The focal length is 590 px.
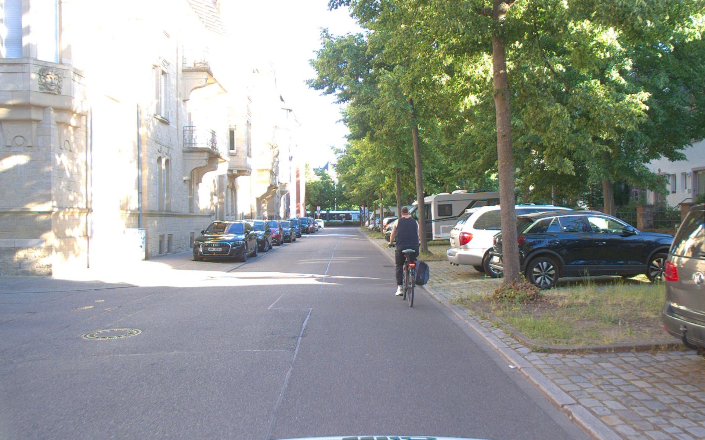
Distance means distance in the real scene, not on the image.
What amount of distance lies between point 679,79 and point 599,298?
10618 millimetres

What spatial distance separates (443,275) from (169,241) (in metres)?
13.8

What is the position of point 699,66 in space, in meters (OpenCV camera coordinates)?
(9.68, -4.07, 16.84)

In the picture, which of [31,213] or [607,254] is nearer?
[607,254]

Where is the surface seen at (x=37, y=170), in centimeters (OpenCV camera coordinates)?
(-843, -115, 1559)

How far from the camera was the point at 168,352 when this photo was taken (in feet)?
22.0

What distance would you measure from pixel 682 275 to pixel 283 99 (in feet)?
211

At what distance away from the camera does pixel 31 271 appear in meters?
15.5

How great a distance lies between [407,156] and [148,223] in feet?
58.5

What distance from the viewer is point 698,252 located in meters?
5.57

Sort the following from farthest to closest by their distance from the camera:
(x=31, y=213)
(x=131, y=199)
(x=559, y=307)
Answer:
(x=131, y=199), (x=31, y=213), (x=559, y=307)

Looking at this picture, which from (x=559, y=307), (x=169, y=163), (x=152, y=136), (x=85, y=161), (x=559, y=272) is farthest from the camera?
(x=169, y=163)

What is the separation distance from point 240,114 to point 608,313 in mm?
31639

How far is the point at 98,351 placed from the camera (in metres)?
6.97

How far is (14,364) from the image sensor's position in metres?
6.58

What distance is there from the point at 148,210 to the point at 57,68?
24.5 ft

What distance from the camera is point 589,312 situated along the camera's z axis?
847 cm

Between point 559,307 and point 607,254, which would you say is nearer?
point 559,307

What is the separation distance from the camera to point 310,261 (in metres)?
21.2

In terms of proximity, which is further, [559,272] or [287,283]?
[287,283]

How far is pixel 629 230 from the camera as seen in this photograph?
40.9ft

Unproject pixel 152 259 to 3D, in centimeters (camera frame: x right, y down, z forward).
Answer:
(-748, 151, 2157)

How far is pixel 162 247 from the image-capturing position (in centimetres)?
2399
